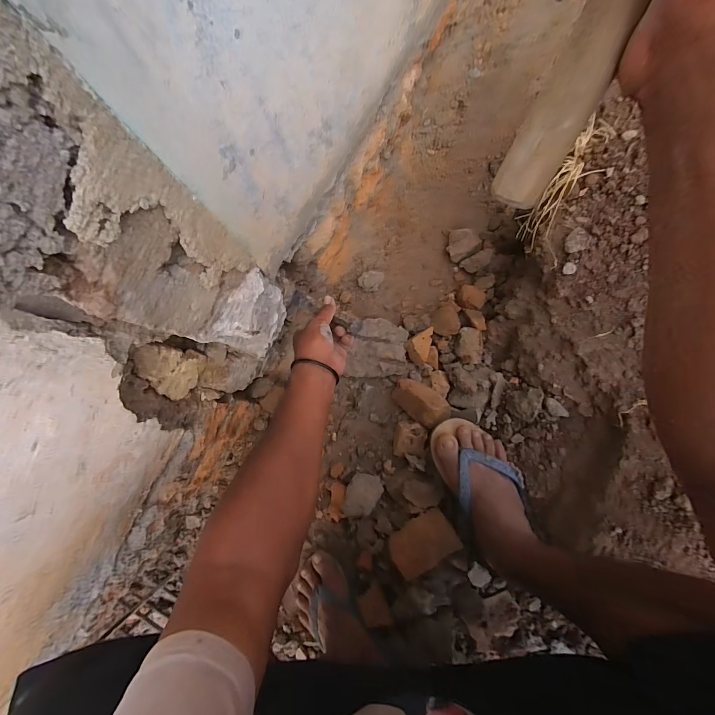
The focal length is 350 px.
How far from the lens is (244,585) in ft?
0.940

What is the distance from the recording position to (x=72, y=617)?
0.463m

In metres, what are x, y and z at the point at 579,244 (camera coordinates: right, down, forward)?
(0.317, -0.162, 0.509)

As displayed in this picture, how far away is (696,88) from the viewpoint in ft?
0.501

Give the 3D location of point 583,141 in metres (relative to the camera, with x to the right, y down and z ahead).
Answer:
(0.340, -0.326, 0.538)

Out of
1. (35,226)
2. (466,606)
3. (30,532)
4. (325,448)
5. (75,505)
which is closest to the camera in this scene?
(35,226)

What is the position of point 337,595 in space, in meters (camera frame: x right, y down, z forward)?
(-0.036, 0.423, 0.615)

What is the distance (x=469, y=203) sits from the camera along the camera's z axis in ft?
2.488

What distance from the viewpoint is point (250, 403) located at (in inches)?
26.54

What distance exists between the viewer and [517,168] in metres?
0.217

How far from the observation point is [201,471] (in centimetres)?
62.0

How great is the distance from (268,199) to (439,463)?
1.504ft

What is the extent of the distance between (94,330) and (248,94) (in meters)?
0.235

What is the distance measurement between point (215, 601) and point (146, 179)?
0.306m

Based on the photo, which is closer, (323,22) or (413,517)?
(323,22)

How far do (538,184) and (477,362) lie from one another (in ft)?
1.516

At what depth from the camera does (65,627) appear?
0.458 meters

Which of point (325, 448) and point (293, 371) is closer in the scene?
point (293, 371)

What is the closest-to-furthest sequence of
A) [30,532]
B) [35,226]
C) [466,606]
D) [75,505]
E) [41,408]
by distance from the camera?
1. [35,226]
2. [41,408]
3. [30,532]
4. [75,505]
5. [466,606]

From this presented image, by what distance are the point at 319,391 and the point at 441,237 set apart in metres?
0.491

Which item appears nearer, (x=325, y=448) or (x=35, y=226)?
(x=35, y=226)

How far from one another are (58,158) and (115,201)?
2.9 centimetres

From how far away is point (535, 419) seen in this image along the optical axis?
589mm
